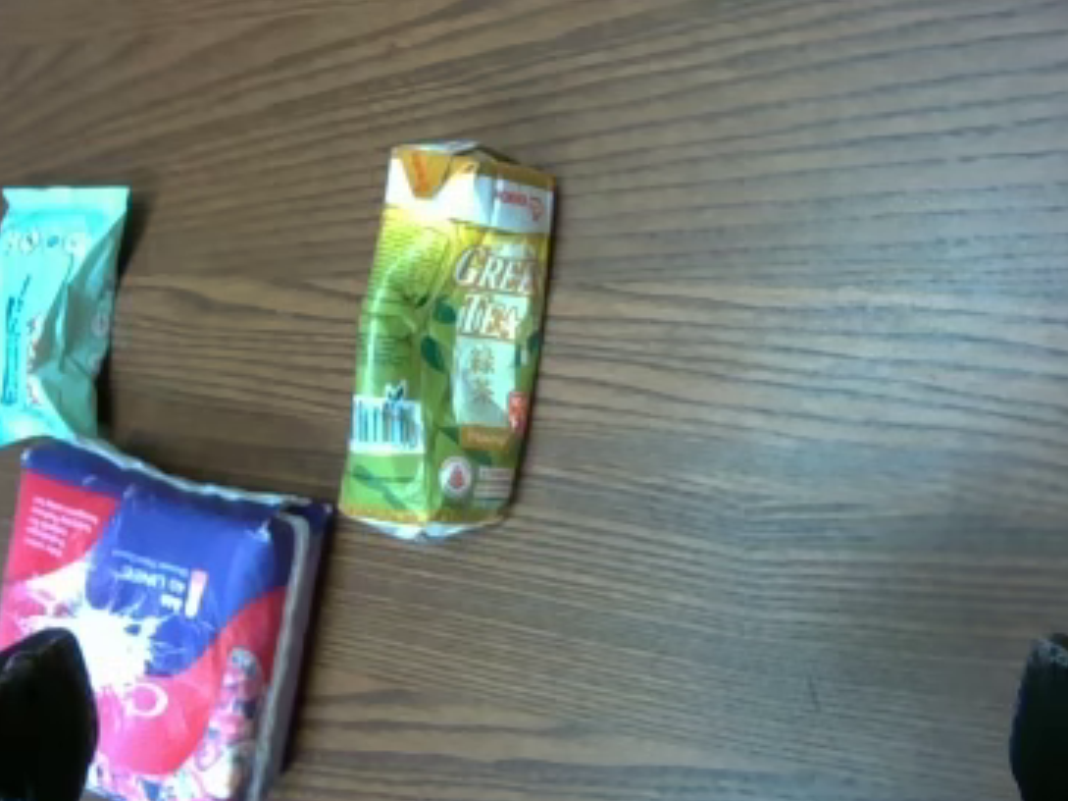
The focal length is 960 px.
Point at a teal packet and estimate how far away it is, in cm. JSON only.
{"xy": [42, 325], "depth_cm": 42.7}
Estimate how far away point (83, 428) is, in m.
0.429
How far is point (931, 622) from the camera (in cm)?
30.9
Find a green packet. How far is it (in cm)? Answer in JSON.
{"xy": [460, 260], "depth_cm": 33.1}
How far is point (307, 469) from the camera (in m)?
0.407
